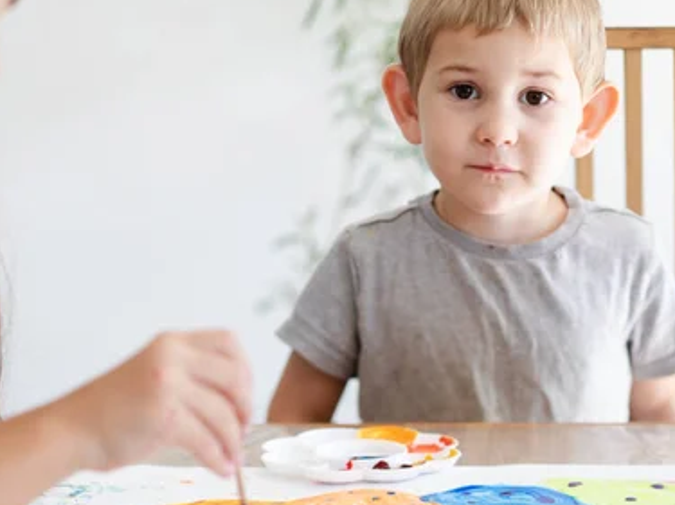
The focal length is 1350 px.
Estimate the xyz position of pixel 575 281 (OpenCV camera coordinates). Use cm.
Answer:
(23, 3, 131)

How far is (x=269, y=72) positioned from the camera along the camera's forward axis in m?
2.70

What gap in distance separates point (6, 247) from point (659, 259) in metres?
1.72

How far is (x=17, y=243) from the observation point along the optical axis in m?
2.81

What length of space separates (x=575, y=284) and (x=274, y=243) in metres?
1.49

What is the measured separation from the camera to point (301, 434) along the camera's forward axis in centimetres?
111

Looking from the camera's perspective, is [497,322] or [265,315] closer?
[497,322]

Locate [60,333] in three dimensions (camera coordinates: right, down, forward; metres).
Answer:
(-0.57, 0.17, 2.83)

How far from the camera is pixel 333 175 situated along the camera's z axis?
2.71 meters

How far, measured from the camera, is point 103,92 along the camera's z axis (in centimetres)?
275

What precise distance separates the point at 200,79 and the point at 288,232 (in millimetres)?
354

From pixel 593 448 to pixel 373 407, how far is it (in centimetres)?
33

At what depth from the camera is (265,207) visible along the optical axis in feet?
9.01

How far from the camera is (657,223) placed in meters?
2.60

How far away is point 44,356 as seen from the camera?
9.33ft

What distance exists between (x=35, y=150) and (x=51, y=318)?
0.35 metres

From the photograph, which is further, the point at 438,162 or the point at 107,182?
the point at 107,182

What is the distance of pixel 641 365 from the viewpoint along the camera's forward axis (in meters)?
1.31

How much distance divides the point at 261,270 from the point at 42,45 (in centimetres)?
63

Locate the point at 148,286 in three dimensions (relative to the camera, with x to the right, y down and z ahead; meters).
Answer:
(-0.39, 0.07, 2.80)

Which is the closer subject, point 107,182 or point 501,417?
point 501,417
